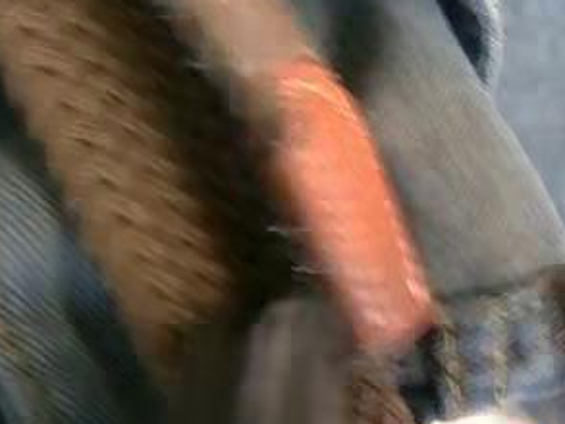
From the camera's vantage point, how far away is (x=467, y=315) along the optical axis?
10.8 cm

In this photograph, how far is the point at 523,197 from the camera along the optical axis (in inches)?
4.73

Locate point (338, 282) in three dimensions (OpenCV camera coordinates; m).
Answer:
(0.007, 0.008, 0.093)

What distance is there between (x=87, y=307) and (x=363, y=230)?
3.6cm

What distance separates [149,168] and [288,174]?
1.8 cm

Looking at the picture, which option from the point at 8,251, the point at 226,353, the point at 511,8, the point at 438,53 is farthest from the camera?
the point at 511,8

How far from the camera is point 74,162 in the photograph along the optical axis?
99mm

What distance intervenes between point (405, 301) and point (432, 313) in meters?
0.010

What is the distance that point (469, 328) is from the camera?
10.8 cm

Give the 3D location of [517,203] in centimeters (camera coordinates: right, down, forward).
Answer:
(3.7, -0.2, 11.8)

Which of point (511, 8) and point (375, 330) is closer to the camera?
point (375, 330)

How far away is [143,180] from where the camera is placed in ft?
0.320

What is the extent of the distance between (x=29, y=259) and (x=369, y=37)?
2.44 inches

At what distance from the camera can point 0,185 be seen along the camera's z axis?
102 millimetres

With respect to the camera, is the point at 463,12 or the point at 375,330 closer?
the point at 375,330

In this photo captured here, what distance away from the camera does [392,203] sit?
113 millimetres

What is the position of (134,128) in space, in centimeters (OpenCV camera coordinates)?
(-1.8, -1.0, 9.9)

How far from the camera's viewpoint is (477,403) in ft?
0.364

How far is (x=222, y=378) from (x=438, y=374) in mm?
46

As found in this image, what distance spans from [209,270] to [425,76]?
0.051 metres

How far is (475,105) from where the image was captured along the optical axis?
0.410 feet

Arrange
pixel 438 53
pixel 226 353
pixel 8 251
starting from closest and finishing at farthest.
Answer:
pixel 226 353 < pixel 8 251 < pixel 438 53
